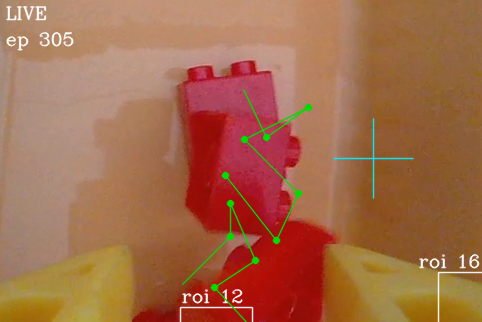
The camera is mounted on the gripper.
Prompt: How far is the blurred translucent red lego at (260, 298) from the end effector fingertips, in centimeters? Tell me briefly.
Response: Straight-line range from the fingertips to the blurred translucent red lego at (260, 298): 1.1cm.

